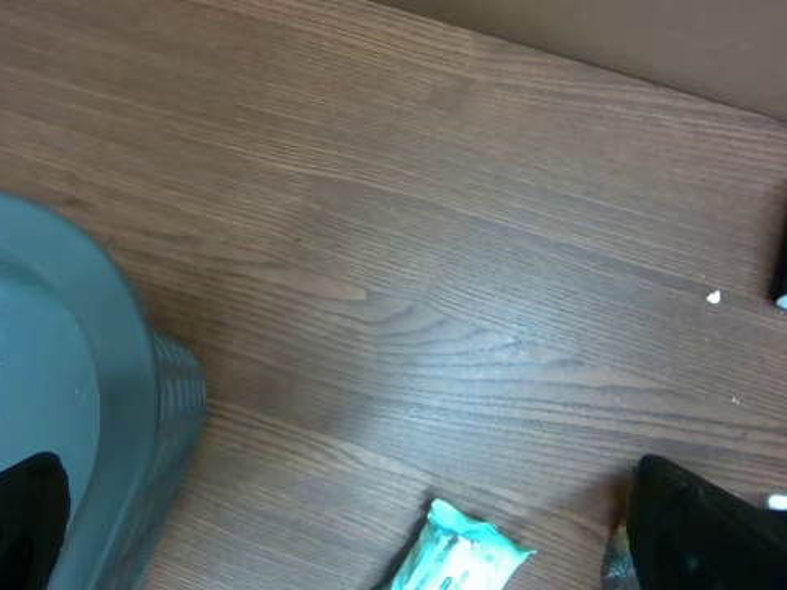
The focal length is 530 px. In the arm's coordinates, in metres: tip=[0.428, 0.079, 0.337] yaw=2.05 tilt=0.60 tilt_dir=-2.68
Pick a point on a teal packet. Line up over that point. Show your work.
Teal packet: at (463, 558)
Going straight down, the gripper lands at: (331, 400)
Gap right in the picture ≈ 0.097 m
Gap up in the picture ≈ -0.110 m
Picture right, in the arm's axes = (cos(yaw), sin(yaw)) = (cos(2.05), sin(2.05)) = (-0.461, 0.887)
Picture up, in the arm's axes = (-sin(yaw), cos(yaw)) = (-0.887, -0.461)
Move = gap right × picture right + gap up × picture up = 0.097 × (-0.461, 0.887) + (-0.110) × (-0.887, -0.461) = (0.053, 0.137) m
Goal = tip + move = (0.428, 0.079) + (0.053, 0.137) = (0.481, 0.216) m
Distance to move = √(0.053² + 0.137²) = 0.147 m
Already lined up (within 0.02 m)? 0.147 ≥ 0.02, so no
